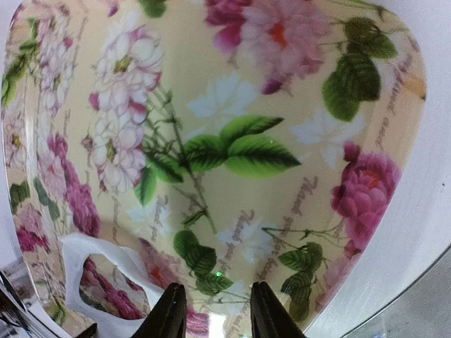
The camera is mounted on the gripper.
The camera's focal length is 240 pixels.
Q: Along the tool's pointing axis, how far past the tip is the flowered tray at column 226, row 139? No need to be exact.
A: 20 mm
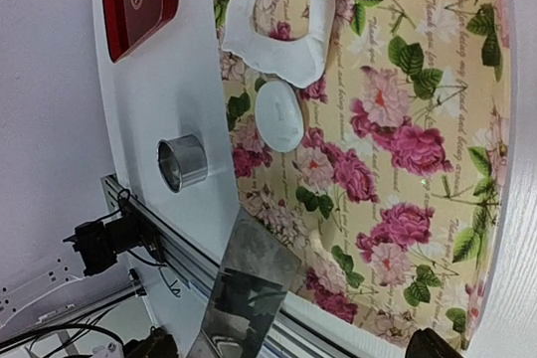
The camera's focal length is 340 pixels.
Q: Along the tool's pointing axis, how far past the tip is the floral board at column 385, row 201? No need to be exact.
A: 114 mm
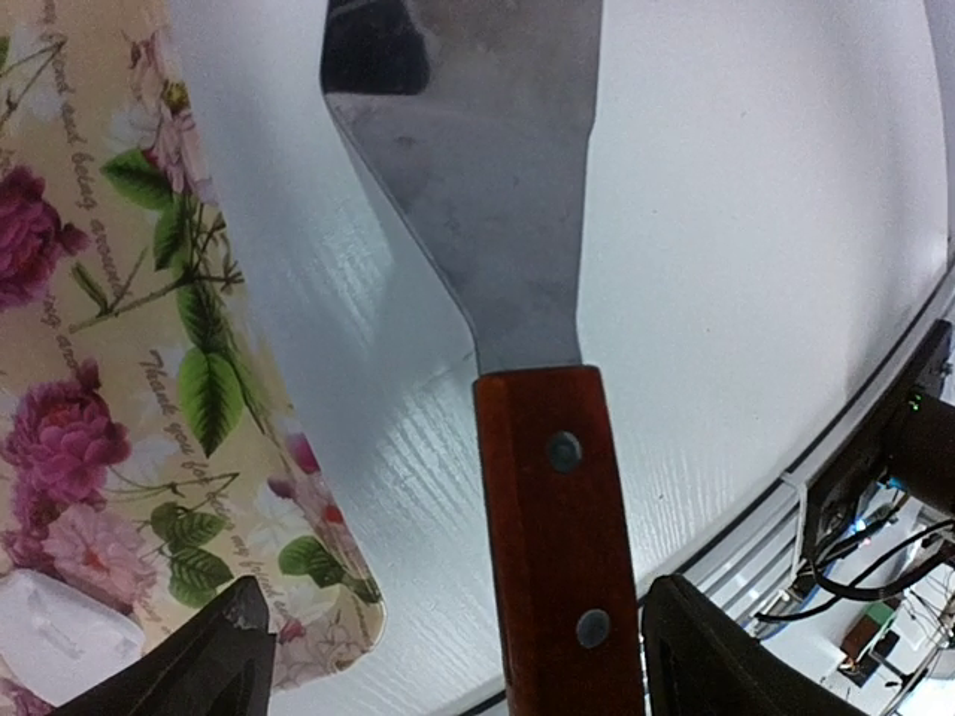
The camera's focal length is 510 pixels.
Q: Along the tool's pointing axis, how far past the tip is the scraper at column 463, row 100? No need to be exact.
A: 61 mm
